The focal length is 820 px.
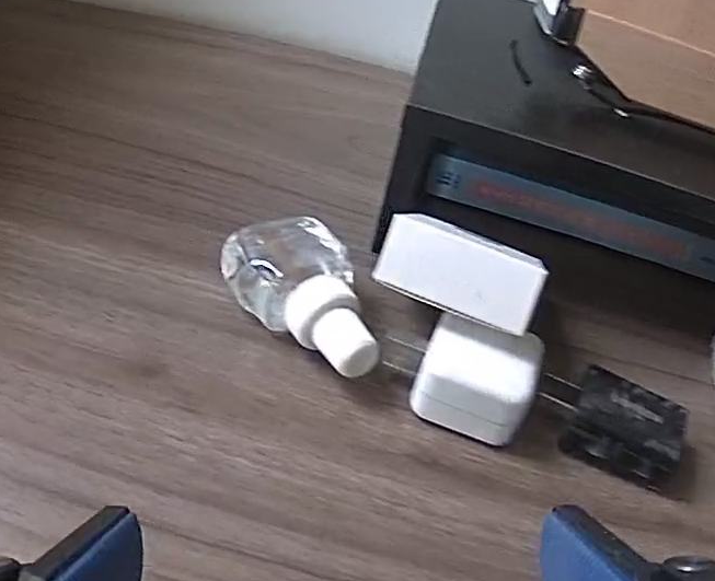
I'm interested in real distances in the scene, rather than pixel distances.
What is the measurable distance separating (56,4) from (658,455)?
481mm

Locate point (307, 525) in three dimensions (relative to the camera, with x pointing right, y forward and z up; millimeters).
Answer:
(-16, 253, -75)

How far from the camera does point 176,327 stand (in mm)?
309

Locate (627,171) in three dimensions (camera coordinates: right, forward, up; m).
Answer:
(0.111, 0.322, 0.050)

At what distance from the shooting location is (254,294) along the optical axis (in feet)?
1.012

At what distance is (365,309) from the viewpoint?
0.339 meters

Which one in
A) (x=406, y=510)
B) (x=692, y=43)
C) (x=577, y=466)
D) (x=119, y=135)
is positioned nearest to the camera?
(x=406, y=510)

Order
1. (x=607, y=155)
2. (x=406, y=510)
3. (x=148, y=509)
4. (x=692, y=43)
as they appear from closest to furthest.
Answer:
(x=148, y=509)
(x=406, y=510)
(x=607, y=155)
(x=692, y=43)

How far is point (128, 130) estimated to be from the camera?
0.412 meters

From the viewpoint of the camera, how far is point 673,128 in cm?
36.7

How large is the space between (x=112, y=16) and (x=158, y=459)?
37.1 cm

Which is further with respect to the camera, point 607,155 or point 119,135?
point 119,135

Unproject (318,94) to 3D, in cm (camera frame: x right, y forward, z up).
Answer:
(-2.3, 48.2, 11.8)

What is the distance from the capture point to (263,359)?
1.003 feet

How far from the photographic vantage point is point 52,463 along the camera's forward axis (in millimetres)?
250

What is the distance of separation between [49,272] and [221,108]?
0.548ft

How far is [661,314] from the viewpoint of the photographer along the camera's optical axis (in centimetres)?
38.0

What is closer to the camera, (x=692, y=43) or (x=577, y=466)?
(x=577, y=466)

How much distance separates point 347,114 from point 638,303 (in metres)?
0.197

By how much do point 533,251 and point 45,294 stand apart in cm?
23.0

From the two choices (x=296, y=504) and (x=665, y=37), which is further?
(x=665, y=37)

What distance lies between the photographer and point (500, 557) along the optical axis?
0.845 feet

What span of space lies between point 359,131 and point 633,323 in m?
0.185
